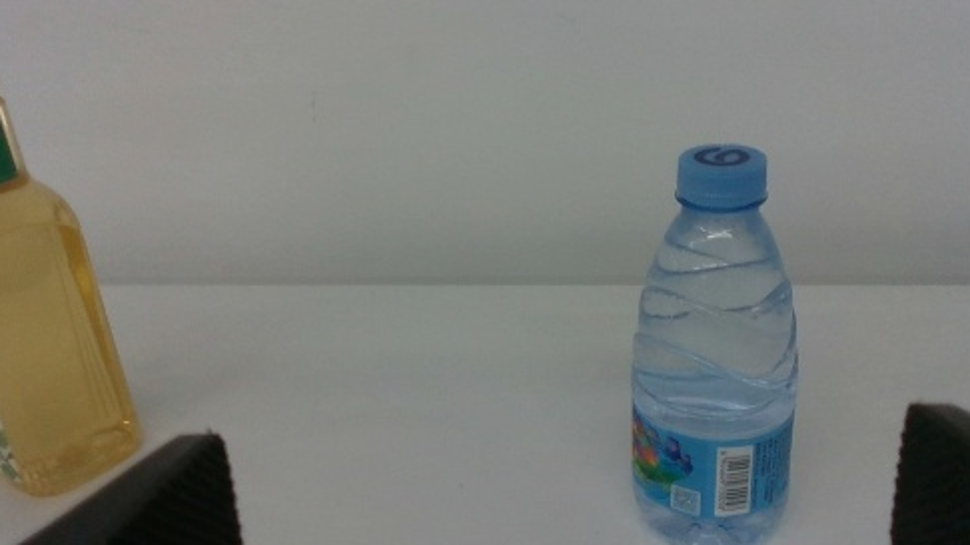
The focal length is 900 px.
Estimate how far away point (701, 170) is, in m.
0.327
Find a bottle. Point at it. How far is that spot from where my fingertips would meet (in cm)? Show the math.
Where the fingertips would meet: at (583, 504), depth: about 11.9 cm
Bottle: at (715, 344), depth: about 33.4 cm
Forward = object depth - fingertip depth = 33.4 - 11.9 = 21.5 cm
Right of the fingertips: about 6.1 cm
Down from the fingertips: about -0.2 cm
Total distance = sqrt(forward^2 + right^2 + down^2) = sqrt(21.5^2 + 6.1^2 + (-0.2)^2) = 22.3 cm
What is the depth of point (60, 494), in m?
0.433
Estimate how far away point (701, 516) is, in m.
0.353
